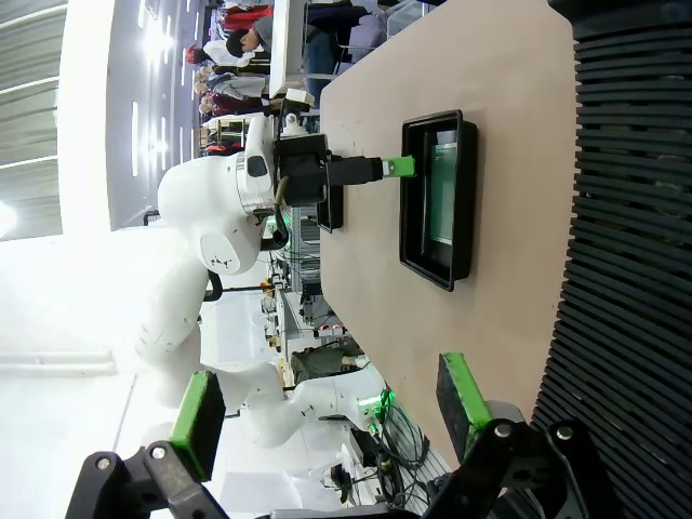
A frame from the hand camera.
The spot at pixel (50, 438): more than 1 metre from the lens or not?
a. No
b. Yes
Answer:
b
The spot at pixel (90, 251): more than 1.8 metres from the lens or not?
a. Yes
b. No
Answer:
a
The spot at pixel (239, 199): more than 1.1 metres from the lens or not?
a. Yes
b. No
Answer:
b
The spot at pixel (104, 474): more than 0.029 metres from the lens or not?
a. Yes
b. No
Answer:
a
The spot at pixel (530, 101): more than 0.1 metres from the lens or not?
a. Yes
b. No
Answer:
a
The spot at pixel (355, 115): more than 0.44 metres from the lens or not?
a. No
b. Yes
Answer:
b
